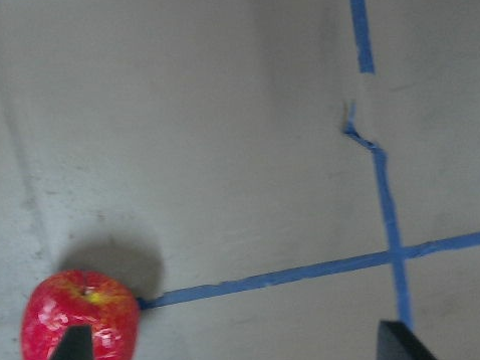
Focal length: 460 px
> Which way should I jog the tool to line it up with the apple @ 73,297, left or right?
left
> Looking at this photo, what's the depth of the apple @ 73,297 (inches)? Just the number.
12.1
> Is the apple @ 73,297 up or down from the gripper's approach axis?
down
